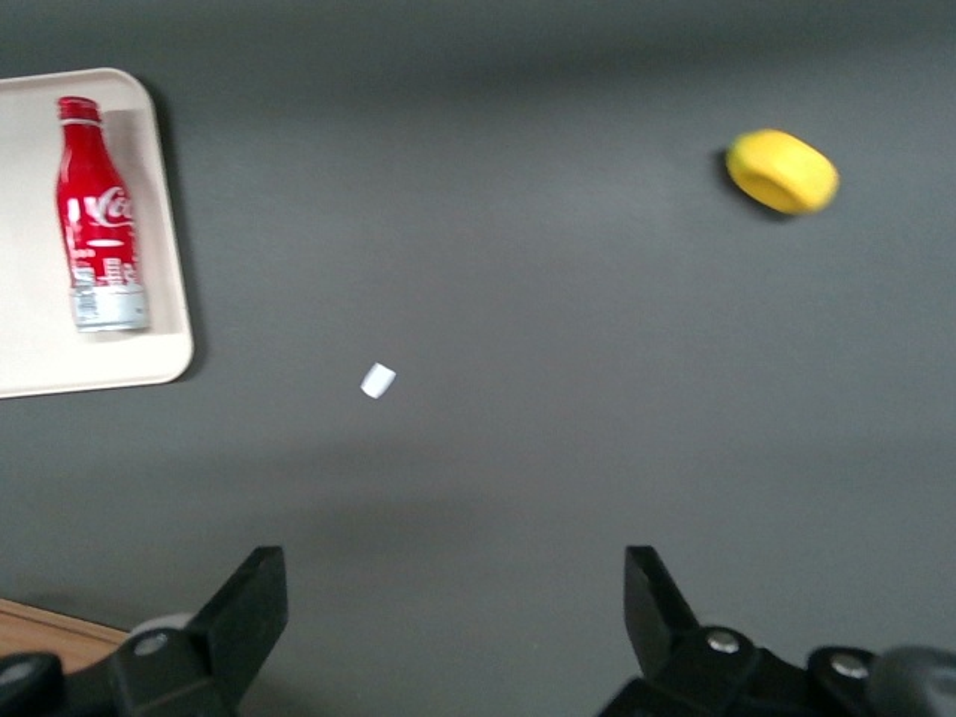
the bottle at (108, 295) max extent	19.1 cm
